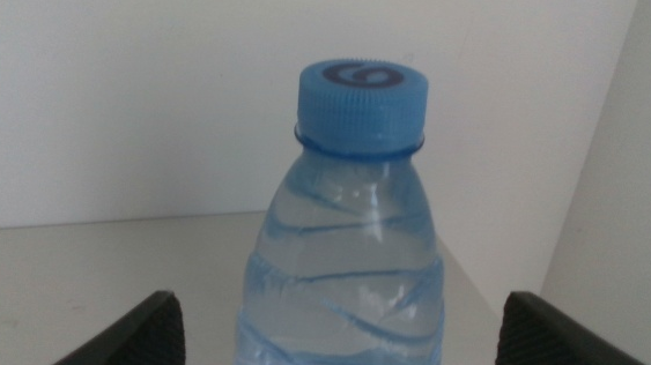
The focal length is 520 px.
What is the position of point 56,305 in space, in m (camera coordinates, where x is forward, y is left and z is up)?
(0.284, 0.147, -0.067)

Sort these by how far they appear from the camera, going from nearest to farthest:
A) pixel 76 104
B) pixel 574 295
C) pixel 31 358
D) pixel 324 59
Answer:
pixel 31 358 → pixel 76 104 → pixel 324 59 → pixel 574 295

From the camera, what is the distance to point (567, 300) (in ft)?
1.481

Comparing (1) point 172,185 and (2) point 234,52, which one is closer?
(2) point 234,52

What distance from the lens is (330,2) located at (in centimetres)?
32.4

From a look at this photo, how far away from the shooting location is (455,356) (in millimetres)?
282

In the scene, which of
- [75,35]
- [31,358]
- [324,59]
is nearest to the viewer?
[31,358]

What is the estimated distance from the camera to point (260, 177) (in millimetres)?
381

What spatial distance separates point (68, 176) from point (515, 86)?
31.9 cm

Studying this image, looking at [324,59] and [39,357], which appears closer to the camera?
[39,357]

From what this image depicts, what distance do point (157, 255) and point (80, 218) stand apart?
0.071 metres

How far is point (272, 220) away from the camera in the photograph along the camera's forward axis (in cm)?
38.3

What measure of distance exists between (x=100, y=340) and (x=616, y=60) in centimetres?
41.5

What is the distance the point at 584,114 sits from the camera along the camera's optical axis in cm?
41.7

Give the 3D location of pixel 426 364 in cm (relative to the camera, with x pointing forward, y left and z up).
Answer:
(27.5, -5.3, -9.5)

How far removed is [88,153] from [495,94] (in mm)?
287

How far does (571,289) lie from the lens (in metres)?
0.445

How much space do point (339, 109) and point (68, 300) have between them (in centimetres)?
19.6

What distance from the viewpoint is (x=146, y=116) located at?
330 millimetres

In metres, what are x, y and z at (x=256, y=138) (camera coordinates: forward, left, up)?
(0.361, 0.048, 0.031)

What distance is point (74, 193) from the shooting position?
34.6cm

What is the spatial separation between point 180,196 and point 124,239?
0.048m

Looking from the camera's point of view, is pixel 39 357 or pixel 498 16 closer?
pixel 39 357
